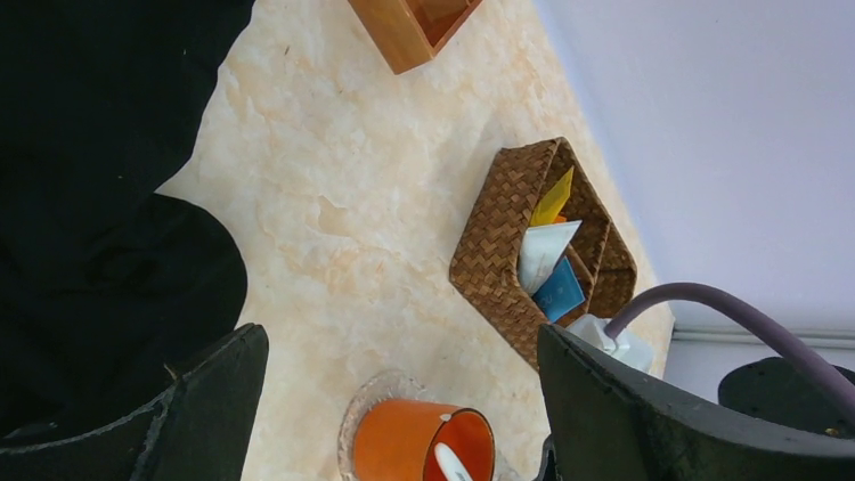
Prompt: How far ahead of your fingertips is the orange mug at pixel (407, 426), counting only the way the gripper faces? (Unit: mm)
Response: 74

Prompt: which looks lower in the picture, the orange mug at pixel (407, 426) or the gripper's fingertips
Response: the orange mug at pixel (407, 426)

